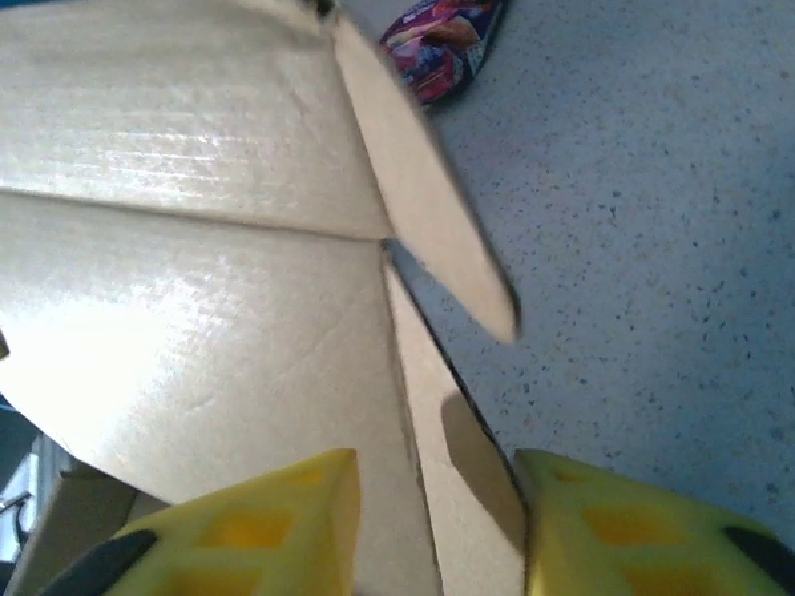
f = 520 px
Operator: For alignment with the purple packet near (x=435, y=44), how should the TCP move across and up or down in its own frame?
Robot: You'd move 0.1 inches to the right and 2.4 inches up.
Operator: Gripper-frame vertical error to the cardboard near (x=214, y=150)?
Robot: For the arm to point straight at the cardboard near (x=214, y=150), its up/down shift in gripper coordinates is 1.9 inches up.
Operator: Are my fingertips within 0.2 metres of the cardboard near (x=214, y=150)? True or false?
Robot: True.
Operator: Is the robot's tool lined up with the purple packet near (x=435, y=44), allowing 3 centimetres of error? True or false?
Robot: False.
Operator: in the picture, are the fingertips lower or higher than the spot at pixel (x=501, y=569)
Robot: The fingertips are higher in the picture.
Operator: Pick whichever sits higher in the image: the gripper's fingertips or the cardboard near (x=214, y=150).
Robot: The cardboard near (x=214, y=150) is higher in the image.
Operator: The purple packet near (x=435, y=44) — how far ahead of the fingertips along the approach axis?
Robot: The purple packet near (x=435, y=44) is 13.2 inches ahead.
